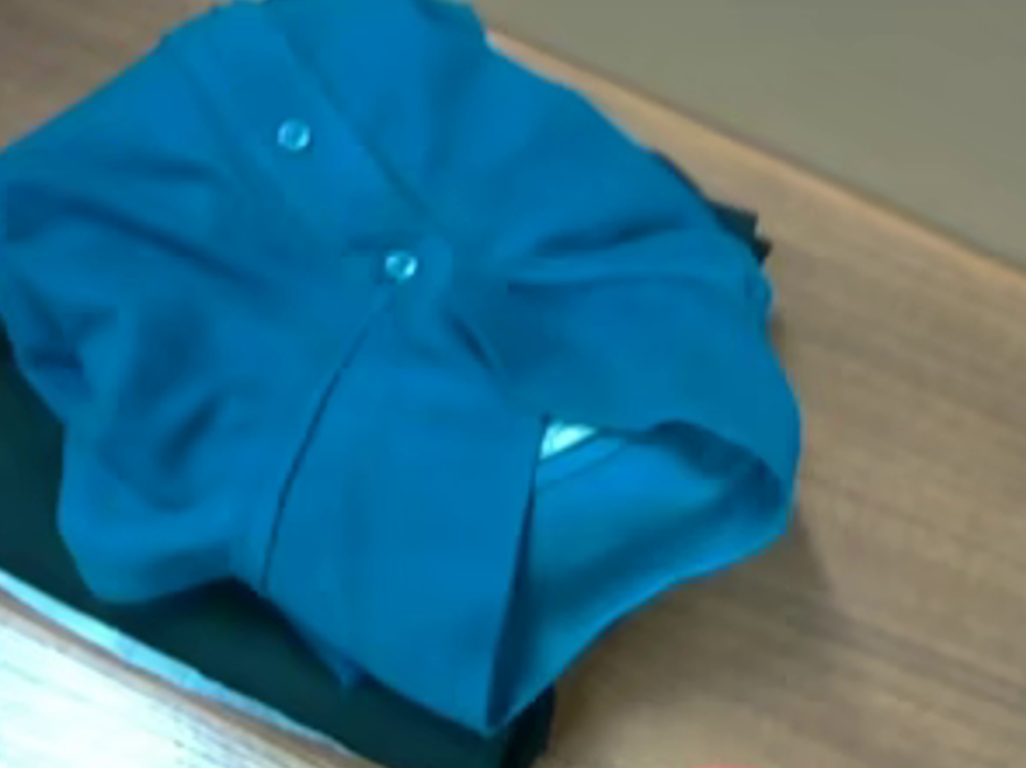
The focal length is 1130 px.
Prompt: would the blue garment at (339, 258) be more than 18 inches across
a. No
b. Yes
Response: a

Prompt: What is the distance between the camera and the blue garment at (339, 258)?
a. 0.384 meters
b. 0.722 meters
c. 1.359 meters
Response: a

